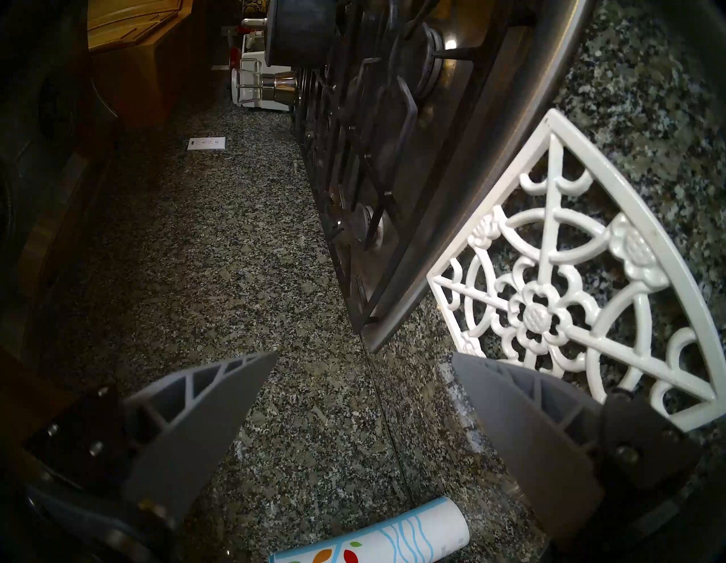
pixel (449, 408) depth (from camera) (cm) = 28
distance camera to pixel (607, 334) (cm) = 12
closer one (pixel (427, 489), pixel (607, 290)) = pixel (607, 290)
pixel (607, 334) to pixel (514, 451) dist (cm) = 10
depth gap pixel (433, 89) vs pixel (514, 451) (cm) = 17
